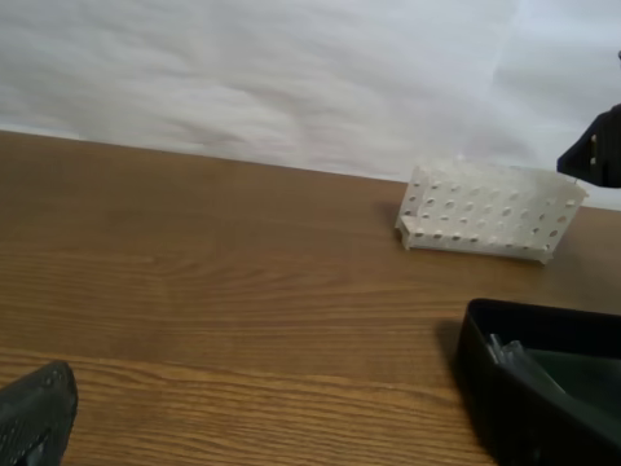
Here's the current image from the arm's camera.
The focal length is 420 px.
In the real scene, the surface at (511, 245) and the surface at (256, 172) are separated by 34 cm, point to point.
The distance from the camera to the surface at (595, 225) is 64 cm.
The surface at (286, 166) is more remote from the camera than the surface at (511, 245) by 13 cm.
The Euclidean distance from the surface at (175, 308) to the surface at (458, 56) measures 49 cm.
